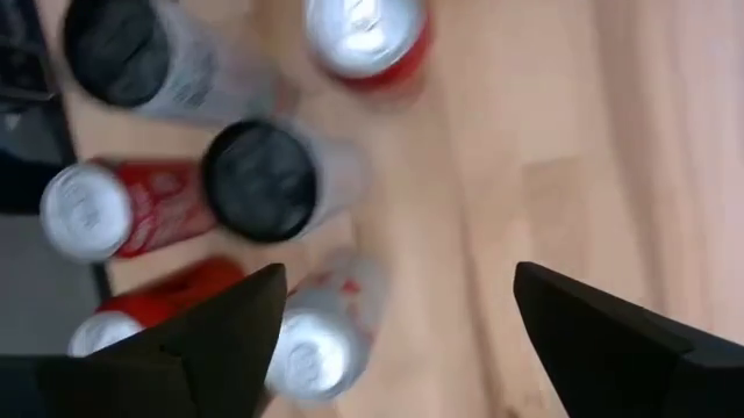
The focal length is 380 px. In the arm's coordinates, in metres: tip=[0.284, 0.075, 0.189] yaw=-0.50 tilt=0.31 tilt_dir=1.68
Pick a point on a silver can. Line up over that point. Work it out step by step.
Silver can: at (337, 300)
Where the gripper would land: (425, 208)
Gap right in the image: about -0.044 m
Gap up in the image: about -0.041 m
Image right, in the arm's axes = (cos(yaw), sin(yaw)) = (cos(-0.50), sin(-0.50)) = (0.878, -0.479)
Image up, in the arm's axes = (-sin(yaw), cos(yaw)) = (0.479, 0.878)
Move = gap right * image right + gap up * image up = -0.044 * (0.878, -0.479) + (-0.041) * (0.479, 0.878) = (-0.058, -0.015) m
Goal = tip + move = (0.284, 0.075) + (-0.058, -0.015) = (0.226, 0.060) m
Length of the move = sqrt((-0.058)^2 + (-0.015)^2) = 0.060 m
Lined up to begin with (within 0.02 m)? 0.060 >= 0.02, so no
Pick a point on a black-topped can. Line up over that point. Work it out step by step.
Black-topped can: at (285, 178)
Where the gripper would land: (425, 208)
Gap right in the image: about -0.056 m
Gap up in the image: about 0.027 m
Image right, in the arm's axes = (cos(yaw), sin(yaw)) = (cos(-0.50), sin(-0.50)) = (0.878, -0.479)
Image up, in the arm's axes = (-sin(yaw), cos(yaw)) = (0.479, 0.878)
Move = gap right * image right + gap up * image up = -0.056 * (0.878, -0.479) + 0.027 * (0.479, 0.878) = (-0.036, 0.051) m
Goal = tip + move = (0.284, 0.075) + (-0.036, 0.051) = (0.248, 0.126) m
Length of the move = sqrt((-0.036)^2 + 0.051^2) = 0.062 m
Lined up to begin with (within 0.02 m)? 0.062 >= 0.02, so no
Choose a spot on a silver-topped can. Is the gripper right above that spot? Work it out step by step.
Silver-topped can: at (367, 34)
Where the gripper would land: (425, 208)
Gap right in the image: about -0.025 m
Gap up in the image: about 0.094 m
Image right, in the arm's axes = (cos(yaw), sin(yaw)) = (cos(-0.50), sin(-0.50)) = (0.878, -0.479)
Image up, in the arm's axes = (-sin(yaw), cos(yaw)) = (0.479, 0.878)
Move = gap right * image right + gap up * image up = -0.025 * (0.878, -0.479) + 0.094 * (0.479, 0.878) = (0.023, 0.095) m
Goal = tip + move = (0.284, 0.075) + (0.023, 0.095) = (0.307, 0.170) m
Length of the move = sqrt(0.023^2 + 0.095^2) = 0.098 m
Lined up (within 0.02 m)? 0.098 >= 0.02, so no
